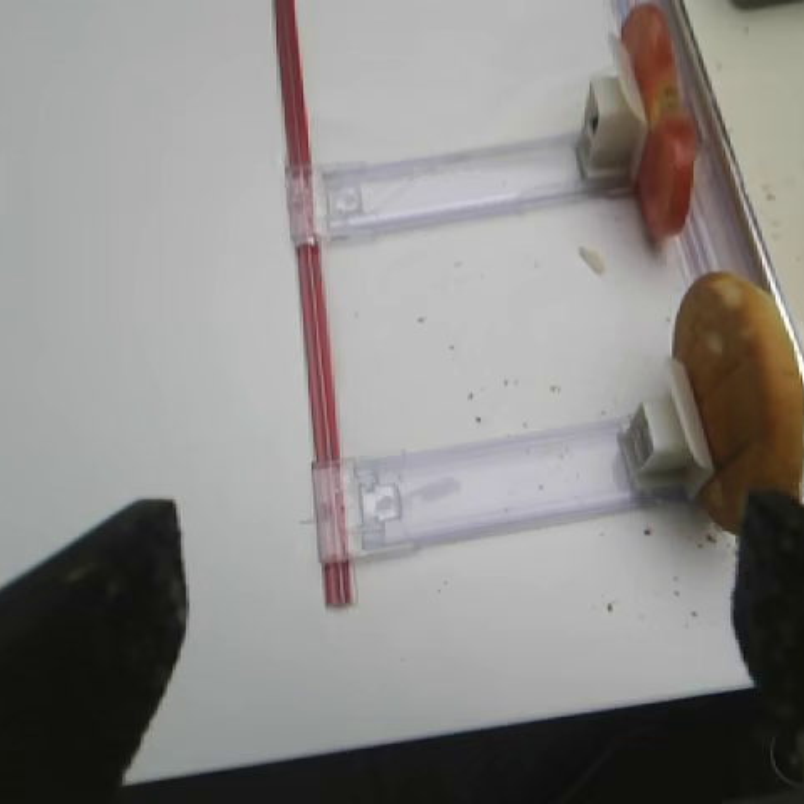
How far forward along the approach axis does the tomato slice seen at [667, 163] sit relative to the gripper's fingertips? A rough figure will do. -> 22 cm
State whether the tomato slice seen at [667, 163] appears left or right of the gripper. -> Right
Using the camera on my hand, how far up or down is the tomato slice seen at [667, 163] from where I point? A rough figure will do. -> Up 3 cm
